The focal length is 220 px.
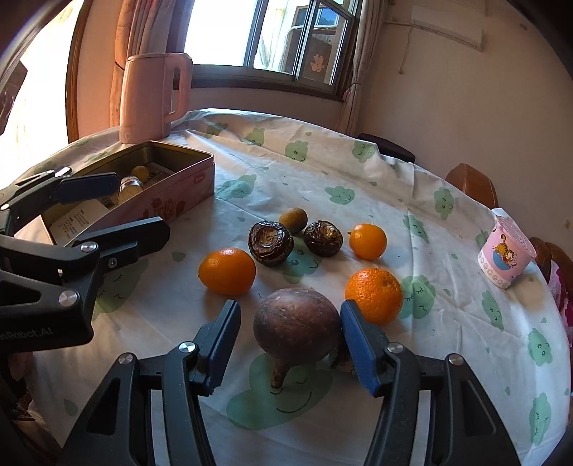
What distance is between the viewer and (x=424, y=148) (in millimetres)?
1834

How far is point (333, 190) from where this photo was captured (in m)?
0.319

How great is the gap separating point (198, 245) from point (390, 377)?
0.578ft

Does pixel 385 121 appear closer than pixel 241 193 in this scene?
No

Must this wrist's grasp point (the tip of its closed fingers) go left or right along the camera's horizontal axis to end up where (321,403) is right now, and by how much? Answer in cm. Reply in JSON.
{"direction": "right", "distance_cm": 1.8}

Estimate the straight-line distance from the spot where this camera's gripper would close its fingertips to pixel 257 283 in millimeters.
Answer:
47

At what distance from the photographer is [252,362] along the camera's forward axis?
0.121 m

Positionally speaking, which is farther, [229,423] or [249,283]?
[249,283]

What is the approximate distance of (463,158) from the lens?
5.182 feet

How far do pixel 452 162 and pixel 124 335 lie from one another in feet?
8.436

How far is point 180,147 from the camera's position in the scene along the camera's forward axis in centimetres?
24.2

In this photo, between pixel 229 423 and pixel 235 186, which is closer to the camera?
pixel 229 423

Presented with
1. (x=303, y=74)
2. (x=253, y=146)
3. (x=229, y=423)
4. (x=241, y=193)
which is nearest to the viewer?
(x=229, y=423)

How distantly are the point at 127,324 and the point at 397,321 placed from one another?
0.205 metres

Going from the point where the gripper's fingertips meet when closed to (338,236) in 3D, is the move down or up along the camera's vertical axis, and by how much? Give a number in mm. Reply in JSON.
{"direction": "up", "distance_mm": 46}

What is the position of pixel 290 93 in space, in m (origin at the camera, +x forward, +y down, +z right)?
(1.440, -1.215, 0.013)

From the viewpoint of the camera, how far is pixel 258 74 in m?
1.186

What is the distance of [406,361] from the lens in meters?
0.063

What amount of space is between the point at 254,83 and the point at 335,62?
111.9cm

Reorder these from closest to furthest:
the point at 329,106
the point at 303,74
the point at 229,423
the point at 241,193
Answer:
the point at 229,423, the point at 241,193, the point at 303,74, the point at 329,106

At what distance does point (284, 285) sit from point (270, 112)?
1.638 metres

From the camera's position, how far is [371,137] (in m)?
1.839

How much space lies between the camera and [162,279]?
149 millimetres

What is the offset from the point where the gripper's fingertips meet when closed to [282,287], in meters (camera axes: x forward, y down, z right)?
(0.040, -0.005, -0.006)

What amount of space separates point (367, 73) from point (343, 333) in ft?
8.753

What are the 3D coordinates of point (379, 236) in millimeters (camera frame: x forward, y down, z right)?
(199, -10, 87)

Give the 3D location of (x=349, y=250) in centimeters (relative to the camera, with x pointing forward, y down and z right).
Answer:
(21.7, 0.4, 6.1)
